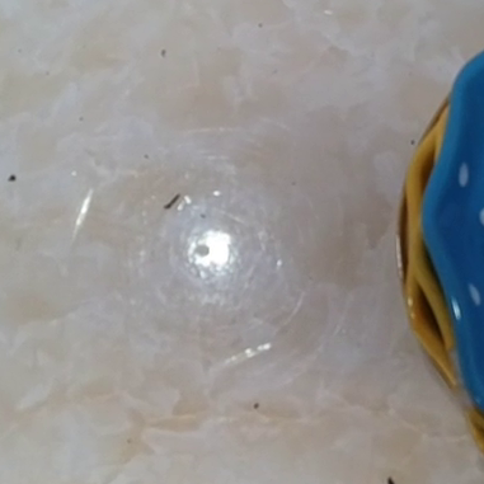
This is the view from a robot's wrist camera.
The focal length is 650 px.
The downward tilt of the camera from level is 75°.
